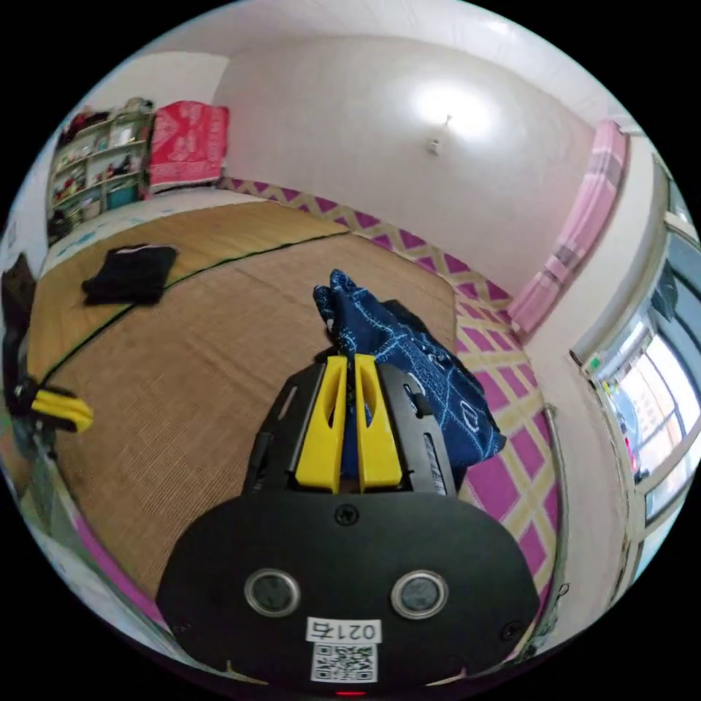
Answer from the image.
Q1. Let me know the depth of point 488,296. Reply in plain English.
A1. The scene depth at point 488,296 is 1.370 meters.

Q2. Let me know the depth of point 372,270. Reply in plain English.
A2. The scene depth at point 372,270 is 0.957 meters.

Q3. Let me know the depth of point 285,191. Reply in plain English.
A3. The scene depth at point 285,191 is 1.460 meters.

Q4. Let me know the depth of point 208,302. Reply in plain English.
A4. The scene depth at point 208,302 is 0.447 meters.

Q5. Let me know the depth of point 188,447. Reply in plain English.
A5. The scene depth at point 188,447 is 0.235 meters.

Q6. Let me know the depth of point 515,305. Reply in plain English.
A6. The scene depth at point 515,305 is 1.171 meters.

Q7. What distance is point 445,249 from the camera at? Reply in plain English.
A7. The estimated depth of point 445,249 from the camera is 1.330 meters.

